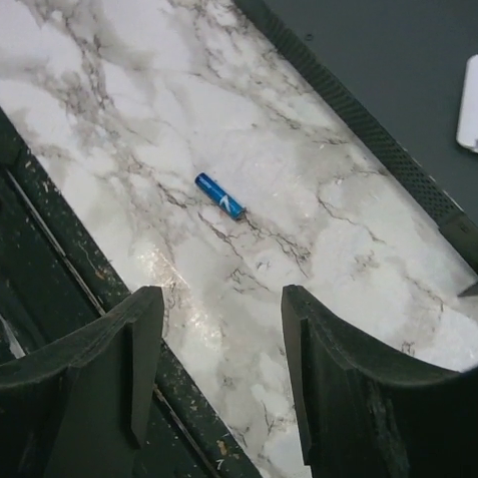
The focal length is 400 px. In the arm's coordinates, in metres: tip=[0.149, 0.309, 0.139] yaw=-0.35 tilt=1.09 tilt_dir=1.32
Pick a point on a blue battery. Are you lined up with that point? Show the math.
Blue battery: at (219, 195)
Spot straight below the gripper: (264, 309)
Error right in the picture ≈ -0.028 m
Error up in the picture ≈ 0.079 m
Picture right, in the arm's axes = (cos(yaw), sin(yaw)) = (cos(-0.35), sin(-0.35)) = (0.939, -0.343)
Picture up, in the arm's axes = (-sin(yaw), cos(yaw)) = (0.343, 0.939)
Move = error right × picture right + error up × picture up = -0.028 × (0.939, -0.343) + 0.079 × (0.343, 0.939) = (0.001, 0.084) m
Goal = tip + move = (0.149, 0.309) + (0.001, 0.084) = (0.150, 0.393) m
Length of the move = √(0.001² + 0.084²) = 0.084 m
Lined up (within 0.02 m)? 0.084 ≥ 0.02, so no
